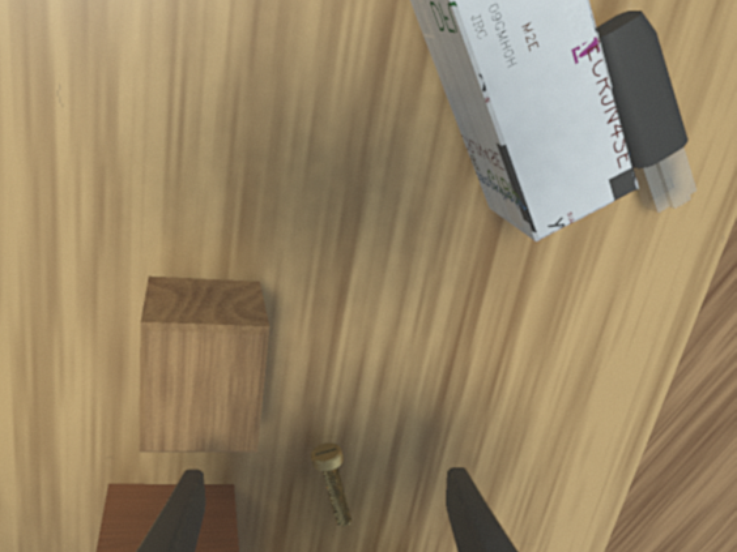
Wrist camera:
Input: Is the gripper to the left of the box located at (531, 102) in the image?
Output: Yes
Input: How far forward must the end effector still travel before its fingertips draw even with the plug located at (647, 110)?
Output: 4.7cm
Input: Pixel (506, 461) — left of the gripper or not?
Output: No
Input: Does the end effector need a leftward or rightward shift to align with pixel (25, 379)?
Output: Left
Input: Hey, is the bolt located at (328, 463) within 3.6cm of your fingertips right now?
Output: No
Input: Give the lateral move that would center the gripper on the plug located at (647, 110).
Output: 8.0cm to the right
